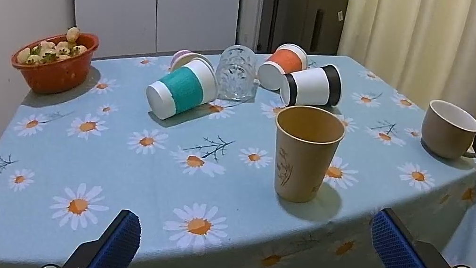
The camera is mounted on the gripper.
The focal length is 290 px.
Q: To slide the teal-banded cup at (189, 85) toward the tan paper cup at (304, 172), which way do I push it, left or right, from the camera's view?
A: right
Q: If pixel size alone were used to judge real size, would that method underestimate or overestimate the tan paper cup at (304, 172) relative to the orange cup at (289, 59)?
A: overestimate
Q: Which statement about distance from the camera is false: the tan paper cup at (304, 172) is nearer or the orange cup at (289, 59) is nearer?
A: the orange cup is nearer
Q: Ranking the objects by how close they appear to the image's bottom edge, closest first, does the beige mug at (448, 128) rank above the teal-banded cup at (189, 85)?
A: yes
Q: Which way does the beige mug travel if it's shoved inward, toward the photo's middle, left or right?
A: left
